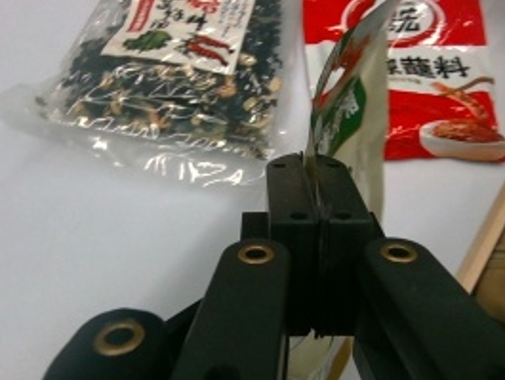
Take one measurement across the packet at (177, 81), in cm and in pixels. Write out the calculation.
Actual span ≈ 16.9 cm
Edges: (52, 81), (281, 81)
Span in pixels = 281 - 52 = 229 px
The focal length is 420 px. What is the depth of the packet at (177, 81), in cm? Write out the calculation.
Depth = focal length · actual span / span in pixels = 420 · 16.9 / 229 = 31.0 cm
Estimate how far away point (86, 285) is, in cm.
24.7
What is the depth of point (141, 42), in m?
0.311
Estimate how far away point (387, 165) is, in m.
0.300
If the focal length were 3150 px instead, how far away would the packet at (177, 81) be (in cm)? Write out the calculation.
Depth = focal length · actual span / span in pixels = 3150 · 16.9 / 229 = 232.5 cm
